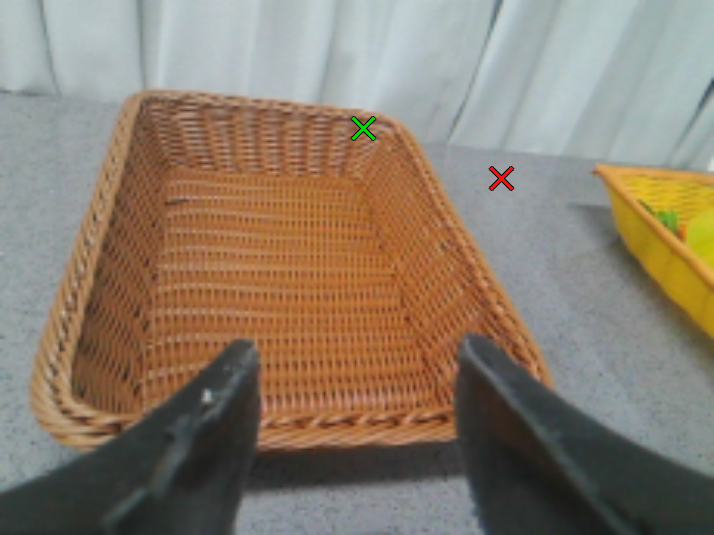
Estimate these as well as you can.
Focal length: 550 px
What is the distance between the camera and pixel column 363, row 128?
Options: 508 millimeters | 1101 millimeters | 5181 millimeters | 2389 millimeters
508 millimeters

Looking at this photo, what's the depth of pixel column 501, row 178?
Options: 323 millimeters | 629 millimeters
629 millimeters

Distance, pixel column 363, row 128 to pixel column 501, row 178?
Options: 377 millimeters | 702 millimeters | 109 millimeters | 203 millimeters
203 millimeters

